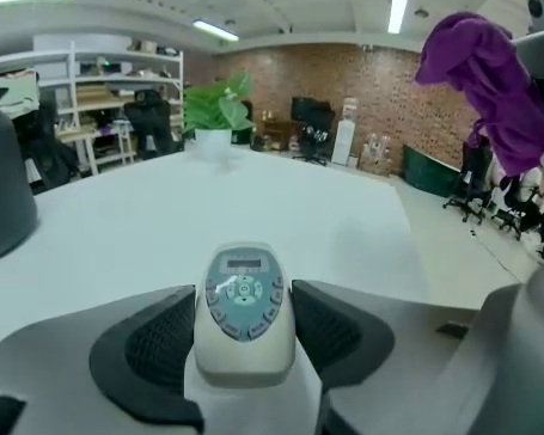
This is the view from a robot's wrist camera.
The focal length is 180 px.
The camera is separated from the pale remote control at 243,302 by 0.08 m.
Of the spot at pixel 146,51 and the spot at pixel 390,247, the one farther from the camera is the spot at pixel 146,51.
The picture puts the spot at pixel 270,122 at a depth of 3.72 m.
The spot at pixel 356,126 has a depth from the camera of 3.21 m.
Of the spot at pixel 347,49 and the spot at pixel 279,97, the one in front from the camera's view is the spot at pixel 347,49.
